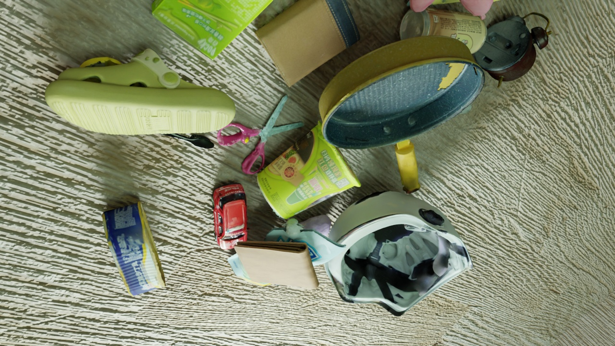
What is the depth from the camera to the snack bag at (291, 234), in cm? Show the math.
Edges: (236, 275), (330, 221)
Physical size across the view ~ 17.3 cm
Apparent size = sqrt((330 - 236)**2 + (275 - 221)**2) = 108 px
Focal length ~ 440 px
Distance from the camera = focal length * physical size / apparent size = 440 * 17.3 / 108 = 70.5 cm
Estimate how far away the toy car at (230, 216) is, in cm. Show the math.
Edges: (229, 184), (231, 249)
Physical size across the view ~ 9.9 cm
Apparent size = sqrt((231 - 229)**2 + (249 - 184)**2) = 65 px
Distance from the camera = focal length * physical size / apparent size = 440 * 9.9 / 65 = 67.0 cm
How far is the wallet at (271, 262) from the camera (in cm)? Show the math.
Edges: (234, 246), (318, 286)
Physical size across the view ~ 14.1 cm
Apparent size = sqrt((318 - 234)**2 + (286 - 246)**2) = 93 px
Distance from the camera = focal length * physical size / apparent size = 440 * 14.1 / 93 = 66.7 cm
